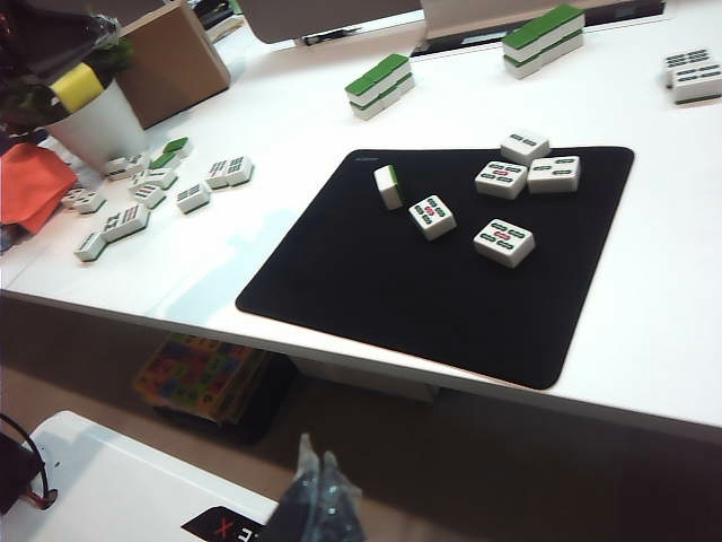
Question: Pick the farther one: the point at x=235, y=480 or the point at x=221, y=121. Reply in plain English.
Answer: I'd go with the point at x=235, y=480.

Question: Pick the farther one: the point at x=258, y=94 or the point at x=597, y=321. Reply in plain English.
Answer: I'd go with the point at x=258, y=94.

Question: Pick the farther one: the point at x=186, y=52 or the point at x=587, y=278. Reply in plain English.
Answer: I'd go with the point at x=186, y=52.

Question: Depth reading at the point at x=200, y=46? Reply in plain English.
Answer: I'd say 102.9 cm.

